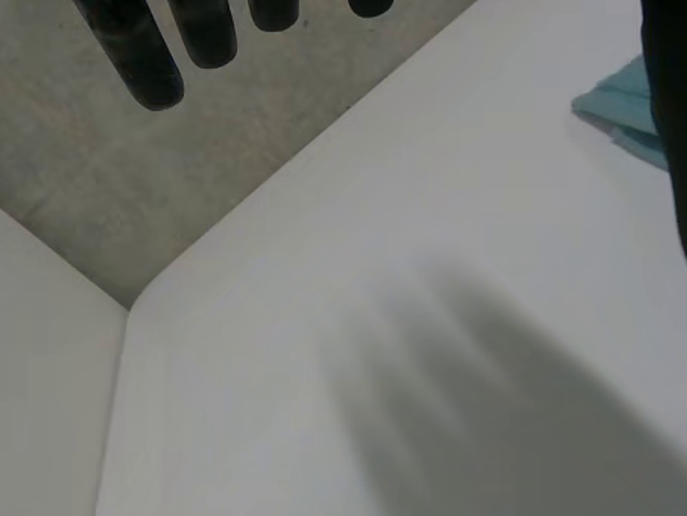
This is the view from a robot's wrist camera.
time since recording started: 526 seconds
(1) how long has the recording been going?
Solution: 526 seconds
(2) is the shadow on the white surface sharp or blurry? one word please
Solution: blurry
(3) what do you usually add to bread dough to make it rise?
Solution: yeast
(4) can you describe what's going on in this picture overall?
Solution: the view is mostly a plain white surface with a soft, finger-like shadow falling across it. dark rounded fingers poke in from the top over a mottled grey-brown area, and a bit of folded light blue cloth shows at the right.
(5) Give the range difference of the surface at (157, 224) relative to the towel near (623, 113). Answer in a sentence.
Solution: The distance from the camera to the surface at (157, 224) exceeds that to the towel near (623, 113) by 36.2 cm.
